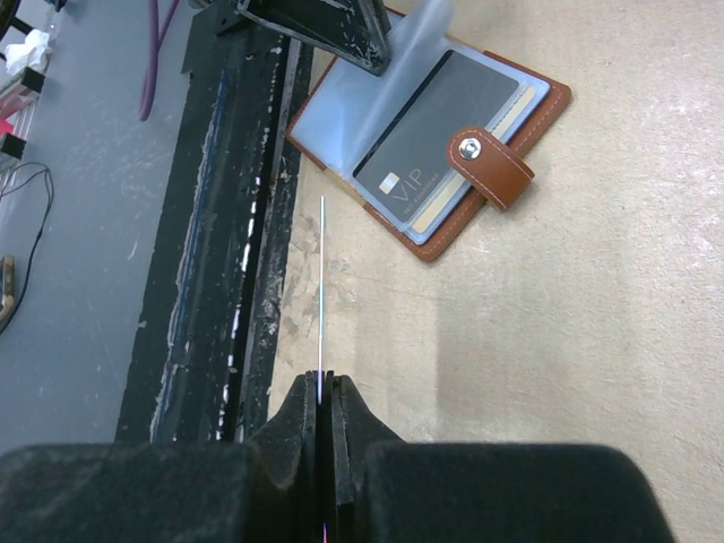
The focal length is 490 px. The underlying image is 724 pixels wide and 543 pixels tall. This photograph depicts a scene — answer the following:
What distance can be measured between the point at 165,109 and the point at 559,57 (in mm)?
350

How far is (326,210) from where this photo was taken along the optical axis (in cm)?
30.2

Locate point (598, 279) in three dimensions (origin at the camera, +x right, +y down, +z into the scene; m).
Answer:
(0.095, 0.004, 0.203)

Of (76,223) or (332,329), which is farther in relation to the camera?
(76,223)

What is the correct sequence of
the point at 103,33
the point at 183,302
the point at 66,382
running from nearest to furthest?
1. the point at 183,302
2. the point at 66,382
3. the point at 103,33

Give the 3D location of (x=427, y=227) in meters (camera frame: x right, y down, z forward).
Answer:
(0.031, -0.021, 0.244)

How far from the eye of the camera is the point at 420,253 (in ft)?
0.810

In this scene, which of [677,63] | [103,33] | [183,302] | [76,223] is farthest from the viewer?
[103,33]

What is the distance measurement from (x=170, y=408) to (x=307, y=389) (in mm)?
253

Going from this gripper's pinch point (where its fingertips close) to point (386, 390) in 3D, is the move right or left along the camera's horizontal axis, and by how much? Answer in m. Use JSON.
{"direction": "right", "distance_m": 0.023}

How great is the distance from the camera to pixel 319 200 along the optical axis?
1.012 feet

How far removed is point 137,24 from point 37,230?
26.5cm

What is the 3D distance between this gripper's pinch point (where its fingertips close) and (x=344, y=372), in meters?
0.117

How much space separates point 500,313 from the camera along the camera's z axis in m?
0.222

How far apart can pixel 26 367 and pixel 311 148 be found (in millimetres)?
393

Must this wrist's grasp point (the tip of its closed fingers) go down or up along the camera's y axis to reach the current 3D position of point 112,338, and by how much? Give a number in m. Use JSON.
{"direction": "down", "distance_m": 0.028}

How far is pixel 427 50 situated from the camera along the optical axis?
26.8 cm

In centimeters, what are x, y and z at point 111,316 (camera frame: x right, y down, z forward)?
(-21.3, 3.8, 40.2)

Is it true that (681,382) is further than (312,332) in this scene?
No

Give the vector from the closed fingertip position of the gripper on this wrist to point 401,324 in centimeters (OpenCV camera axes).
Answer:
(3.0, -0.2, 10.3)

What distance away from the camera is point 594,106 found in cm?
22.4

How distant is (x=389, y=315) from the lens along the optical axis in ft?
0.837

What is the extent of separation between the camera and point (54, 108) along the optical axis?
637 mm

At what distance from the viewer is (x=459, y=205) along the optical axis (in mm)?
240

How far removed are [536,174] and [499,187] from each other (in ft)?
0.078

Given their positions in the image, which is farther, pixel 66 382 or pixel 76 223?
pixel 76 223

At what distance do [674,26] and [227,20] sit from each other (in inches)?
13.45
